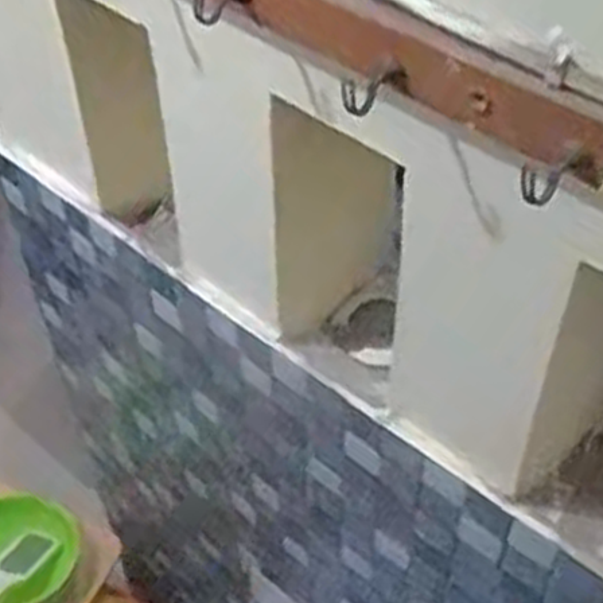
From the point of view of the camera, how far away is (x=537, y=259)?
2.062 ft

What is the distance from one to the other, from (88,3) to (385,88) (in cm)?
30.2

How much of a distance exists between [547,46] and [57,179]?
2.049 ft

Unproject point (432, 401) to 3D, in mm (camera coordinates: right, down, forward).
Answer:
(107, 82, 855)

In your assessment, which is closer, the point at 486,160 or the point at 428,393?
the point at 486,160

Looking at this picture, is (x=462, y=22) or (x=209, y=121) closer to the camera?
(x=462, y=22)

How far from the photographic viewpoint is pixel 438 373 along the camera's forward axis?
2.717ft

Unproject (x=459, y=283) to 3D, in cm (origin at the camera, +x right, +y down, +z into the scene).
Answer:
(10.8, -1.2, 71.8)

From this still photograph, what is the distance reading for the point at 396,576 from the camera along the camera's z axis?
1.02 metres

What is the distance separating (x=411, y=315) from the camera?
801 millimetres

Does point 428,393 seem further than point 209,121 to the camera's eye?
Yes

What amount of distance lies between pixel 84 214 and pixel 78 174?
0.06 metres

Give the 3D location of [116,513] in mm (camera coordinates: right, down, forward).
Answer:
(-311, 357, 1714)

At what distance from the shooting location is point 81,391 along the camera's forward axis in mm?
1363

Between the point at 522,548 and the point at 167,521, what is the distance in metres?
0.76

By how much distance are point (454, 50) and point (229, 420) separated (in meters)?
0.61

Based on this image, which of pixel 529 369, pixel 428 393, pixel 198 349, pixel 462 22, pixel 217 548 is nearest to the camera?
pixel 462 22

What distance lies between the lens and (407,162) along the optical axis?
64.5 centimetres

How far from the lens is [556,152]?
0.53m

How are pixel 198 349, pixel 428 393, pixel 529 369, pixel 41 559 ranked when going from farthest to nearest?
pixel 41 559
pixel 198 349
pixel 428 393
pixel 529 369

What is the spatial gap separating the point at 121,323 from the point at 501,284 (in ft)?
1.81

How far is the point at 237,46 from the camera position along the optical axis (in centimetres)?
69.5

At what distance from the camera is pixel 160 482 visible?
136.3 centimetres
